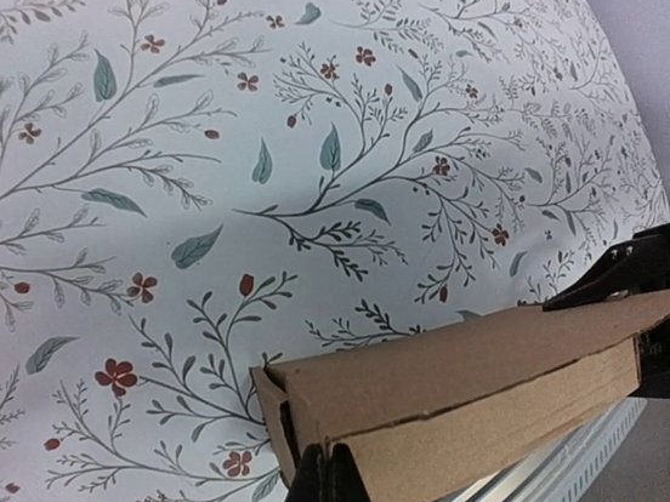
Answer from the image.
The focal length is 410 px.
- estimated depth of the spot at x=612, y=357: 6.5 inches
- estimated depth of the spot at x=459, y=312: 10.8 inches
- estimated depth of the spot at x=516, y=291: 12.1 inches
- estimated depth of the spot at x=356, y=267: 9.6 inches
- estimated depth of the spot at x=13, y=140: 6.5 inches
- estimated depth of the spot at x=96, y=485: 6.3 inches
